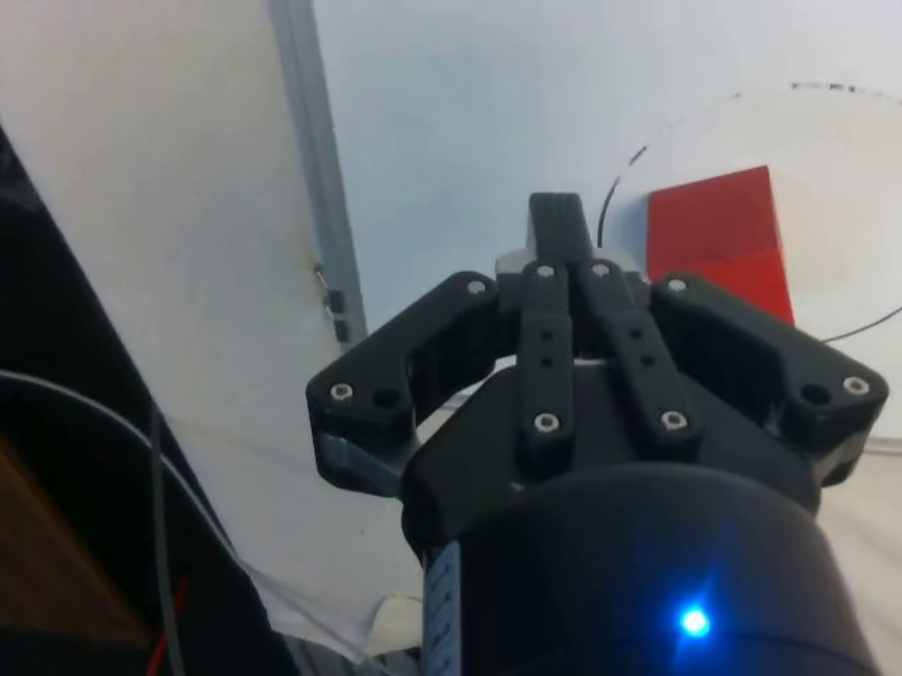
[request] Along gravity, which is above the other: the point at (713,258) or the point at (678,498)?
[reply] the point at (678,498)
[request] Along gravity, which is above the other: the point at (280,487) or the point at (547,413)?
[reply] the point at (547,413)
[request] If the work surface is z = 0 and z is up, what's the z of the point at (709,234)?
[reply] roughly 43 mm
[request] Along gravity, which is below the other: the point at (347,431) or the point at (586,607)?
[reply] the point at (347,431)
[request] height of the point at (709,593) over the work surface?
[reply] roughly 251 mm
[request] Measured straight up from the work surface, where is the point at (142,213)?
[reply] roughly 0 mm
